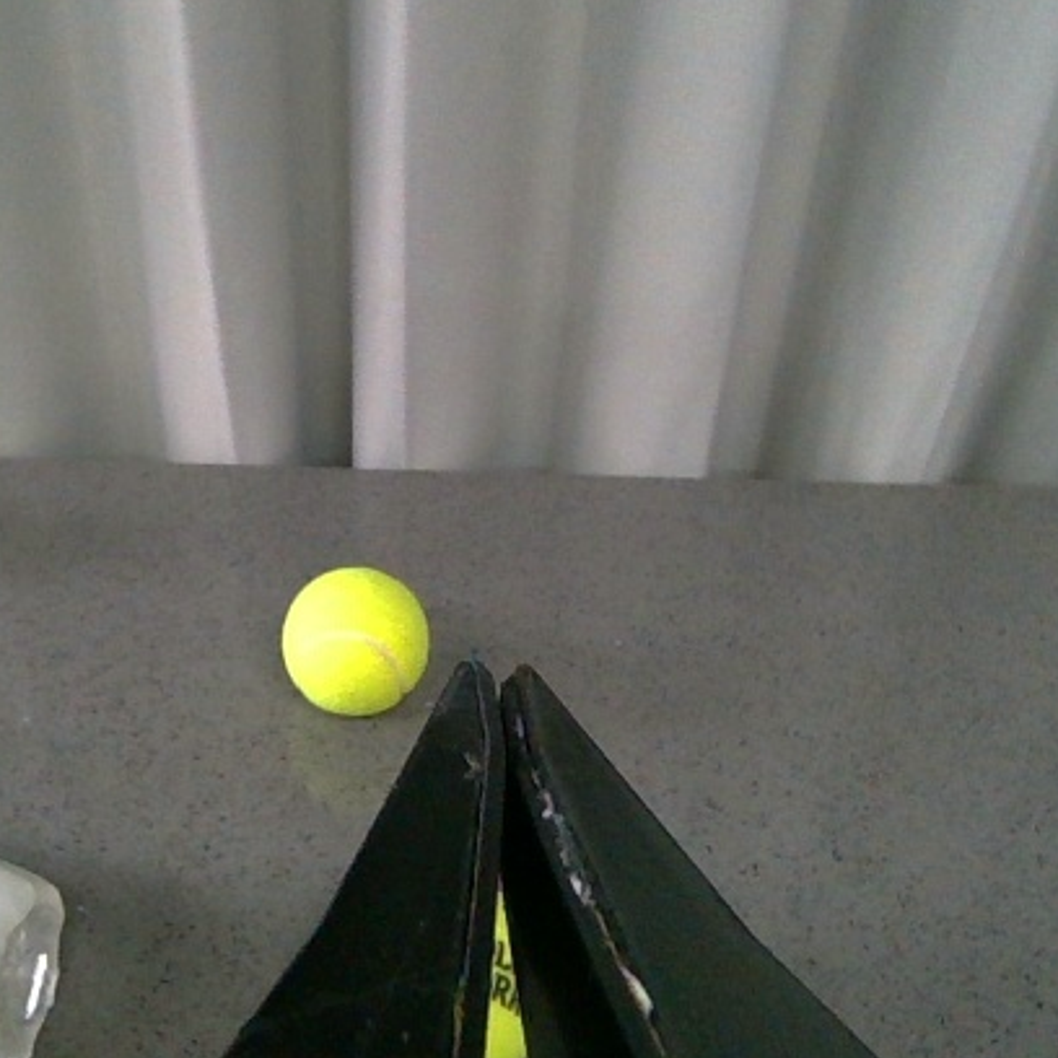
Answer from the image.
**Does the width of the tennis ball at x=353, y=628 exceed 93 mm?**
No

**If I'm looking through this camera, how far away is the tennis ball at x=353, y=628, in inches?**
17.9

